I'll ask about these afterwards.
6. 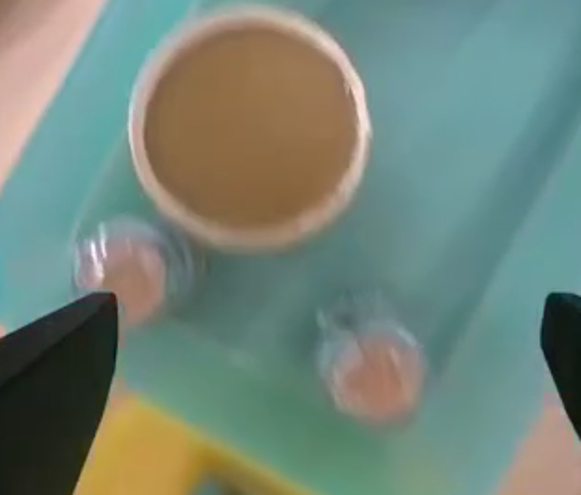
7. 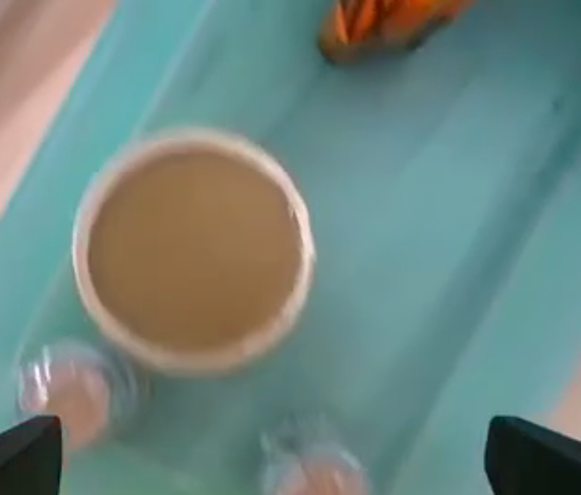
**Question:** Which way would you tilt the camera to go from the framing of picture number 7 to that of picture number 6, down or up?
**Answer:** down

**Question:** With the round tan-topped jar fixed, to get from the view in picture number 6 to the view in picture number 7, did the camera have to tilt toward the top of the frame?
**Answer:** yes

